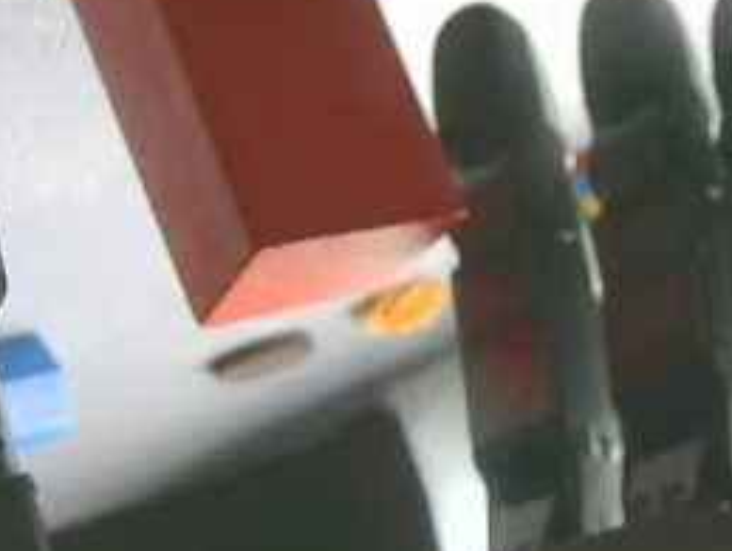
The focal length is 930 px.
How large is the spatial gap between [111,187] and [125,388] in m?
0.194

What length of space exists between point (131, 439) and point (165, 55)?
0.409 meters

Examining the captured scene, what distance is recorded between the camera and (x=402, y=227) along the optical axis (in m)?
0.119

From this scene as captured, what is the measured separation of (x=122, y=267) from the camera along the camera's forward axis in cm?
28.0

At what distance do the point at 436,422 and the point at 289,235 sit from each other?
1.648 ft

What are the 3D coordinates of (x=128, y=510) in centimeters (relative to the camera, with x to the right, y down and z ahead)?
(-16.8, 17.4, 74.8)

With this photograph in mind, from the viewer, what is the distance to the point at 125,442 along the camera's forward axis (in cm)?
51.0

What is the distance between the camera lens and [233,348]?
0.407m

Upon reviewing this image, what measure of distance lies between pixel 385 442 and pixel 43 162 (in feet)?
1.601

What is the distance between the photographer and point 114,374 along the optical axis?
38.0 centimetres

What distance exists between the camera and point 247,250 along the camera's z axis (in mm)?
113

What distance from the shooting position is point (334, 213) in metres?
0.116

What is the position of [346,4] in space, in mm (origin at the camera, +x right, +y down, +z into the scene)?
(-2, -34, 127)

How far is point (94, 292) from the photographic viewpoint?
291mm

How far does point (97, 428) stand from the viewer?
0.456m

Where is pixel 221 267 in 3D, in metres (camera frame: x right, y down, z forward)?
(-0.016, -0.001, 0.119)
